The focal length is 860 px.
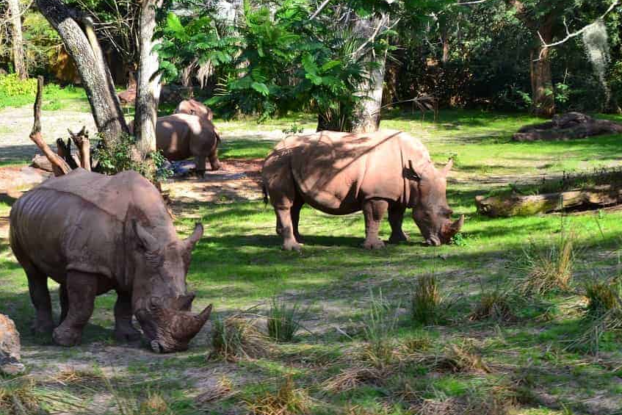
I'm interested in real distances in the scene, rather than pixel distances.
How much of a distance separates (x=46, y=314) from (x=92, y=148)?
8.78 m

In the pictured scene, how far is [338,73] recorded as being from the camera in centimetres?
1136

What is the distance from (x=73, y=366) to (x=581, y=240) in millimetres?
6797

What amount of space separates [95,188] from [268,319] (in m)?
2.15

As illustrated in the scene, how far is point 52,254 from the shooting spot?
841 cm

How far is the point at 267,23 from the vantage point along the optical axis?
10805 millimetres

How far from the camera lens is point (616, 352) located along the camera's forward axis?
268 inches

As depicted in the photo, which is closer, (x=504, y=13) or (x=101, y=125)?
(x=101, y=125)

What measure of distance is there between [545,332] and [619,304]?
67 cm

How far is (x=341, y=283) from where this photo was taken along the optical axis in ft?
35.4

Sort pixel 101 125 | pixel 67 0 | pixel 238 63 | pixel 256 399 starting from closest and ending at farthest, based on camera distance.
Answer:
pixel 256 399, pixel 238 63, pixel 101 125, pixel 67 0

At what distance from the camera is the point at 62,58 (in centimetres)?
4337

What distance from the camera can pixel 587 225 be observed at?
40.4ft

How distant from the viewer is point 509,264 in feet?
32.5

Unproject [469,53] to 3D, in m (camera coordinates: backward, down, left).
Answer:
(-35.85, -6.44, -6.63)

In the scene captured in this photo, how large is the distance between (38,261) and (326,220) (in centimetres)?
792

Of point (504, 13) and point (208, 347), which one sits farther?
point (504, 13)

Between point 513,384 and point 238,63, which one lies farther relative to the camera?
point 238,63

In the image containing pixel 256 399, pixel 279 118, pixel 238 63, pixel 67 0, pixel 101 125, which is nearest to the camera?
pixel 256 399

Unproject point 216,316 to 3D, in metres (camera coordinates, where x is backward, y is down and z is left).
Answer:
(-9.26, 1.18, 1.03)

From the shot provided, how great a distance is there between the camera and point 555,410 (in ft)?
19.2

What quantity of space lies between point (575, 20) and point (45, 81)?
25.9 m

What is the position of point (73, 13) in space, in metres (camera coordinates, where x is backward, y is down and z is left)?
(-15.91, -3.60, 4.42)
